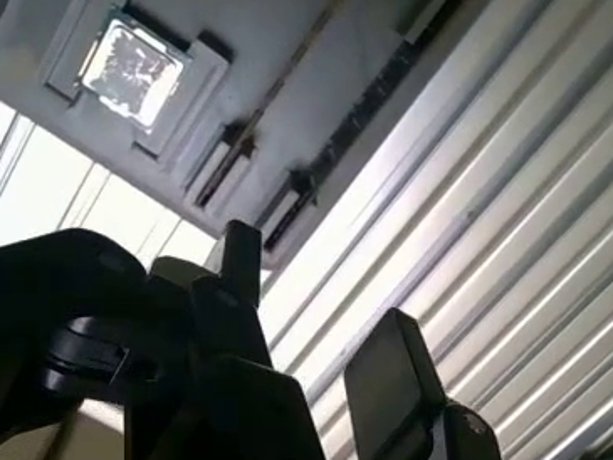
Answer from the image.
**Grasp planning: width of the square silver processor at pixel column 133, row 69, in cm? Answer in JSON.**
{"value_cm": 3.6}

